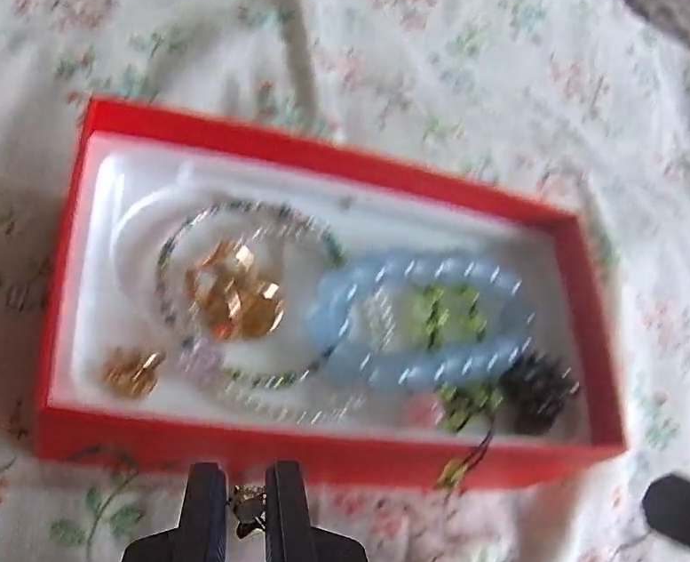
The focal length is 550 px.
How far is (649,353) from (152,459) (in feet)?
0.869

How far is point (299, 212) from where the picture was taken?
8.16 inches

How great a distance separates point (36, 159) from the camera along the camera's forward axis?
8.21 inches

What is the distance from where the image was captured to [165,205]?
190mm

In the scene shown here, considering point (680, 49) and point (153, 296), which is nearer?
point (153, 296)

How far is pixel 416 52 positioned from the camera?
36.3cm

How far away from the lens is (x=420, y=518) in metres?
0.213

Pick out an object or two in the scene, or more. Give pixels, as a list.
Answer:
- blue bead bracelet (431, 371)
- red box (253, 455)

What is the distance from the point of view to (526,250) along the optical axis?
23.6cm

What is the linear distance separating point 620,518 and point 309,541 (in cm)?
22.1

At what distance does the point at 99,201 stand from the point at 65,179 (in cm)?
5.0

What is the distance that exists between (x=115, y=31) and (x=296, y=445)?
0.203 meters

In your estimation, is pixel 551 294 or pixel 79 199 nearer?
pixel 79 199

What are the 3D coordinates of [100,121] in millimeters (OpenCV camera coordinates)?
(-70, -47, 175)

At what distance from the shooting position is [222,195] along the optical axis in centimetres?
19.9

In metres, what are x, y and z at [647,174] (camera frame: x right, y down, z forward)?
(0.229, -0.079, 0.446)

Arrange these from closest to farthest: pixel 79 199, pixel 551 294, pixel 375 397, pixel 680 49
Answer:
pixel 79 199
pixel 375 397
pixel 551 294
pixel 680 49

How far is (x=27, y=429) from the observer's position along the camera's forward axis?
0.171m
